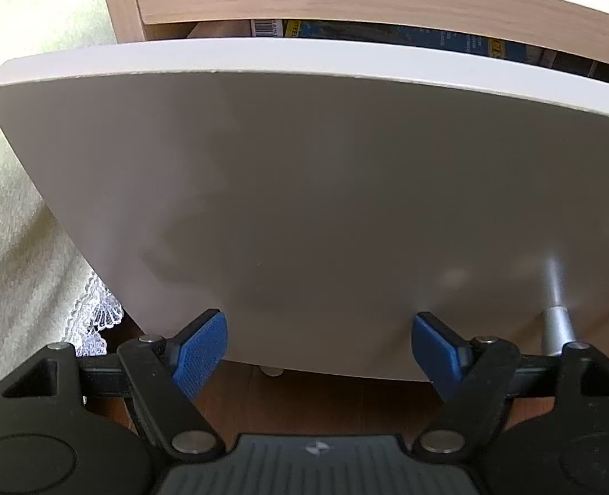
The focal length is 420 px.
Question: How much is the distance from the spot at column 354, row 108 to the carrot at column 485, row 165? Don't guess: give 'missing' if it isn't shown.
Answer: missing

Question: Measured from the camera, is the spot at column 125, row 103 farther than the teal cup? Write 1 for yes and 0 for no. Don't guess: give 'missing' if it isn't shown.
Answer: missing

